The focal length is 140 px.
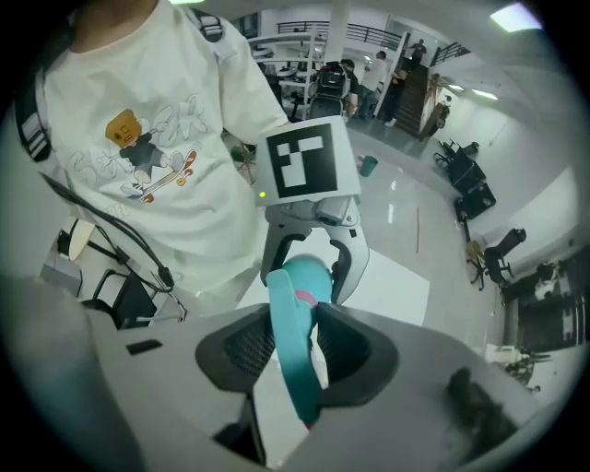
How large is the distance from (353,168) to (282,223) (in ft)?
0.306

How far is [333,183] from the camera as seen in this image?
0.098 meters

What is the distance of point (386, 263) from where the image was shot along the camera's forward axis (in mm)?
607

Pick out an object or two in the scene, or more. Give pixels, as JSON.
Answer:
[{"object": "bottle", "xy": [308, 273]}]

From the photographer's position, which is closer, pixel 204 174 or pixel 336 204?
pixel 336 204

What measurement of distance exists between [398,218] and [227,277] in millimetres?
2192

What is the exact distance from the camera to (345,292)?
0.496 ft

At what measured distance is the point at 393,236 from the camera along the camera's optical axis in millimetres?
1618

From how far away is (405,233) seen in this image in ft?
5.415

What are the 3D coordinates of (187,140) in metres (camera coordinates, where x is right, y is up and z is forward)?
(-0.173, 0.150, 0.156)

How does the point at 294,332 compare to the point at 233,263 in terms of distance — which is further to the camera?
the point at 233,263

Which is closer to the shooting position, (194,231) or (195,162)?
(195,162)

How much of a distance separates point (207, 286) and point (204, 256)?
0.610 feet

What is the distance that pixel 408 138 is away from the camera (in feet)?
8.963

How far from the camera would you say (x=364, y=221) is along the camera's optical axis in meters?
1.682

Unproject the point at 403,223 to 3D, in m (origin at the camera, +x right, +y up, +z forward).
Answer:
(1.509, 0.189, 1.726)

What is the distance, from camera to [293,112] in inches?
77.35

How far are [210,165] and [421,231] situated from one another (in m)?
2.502
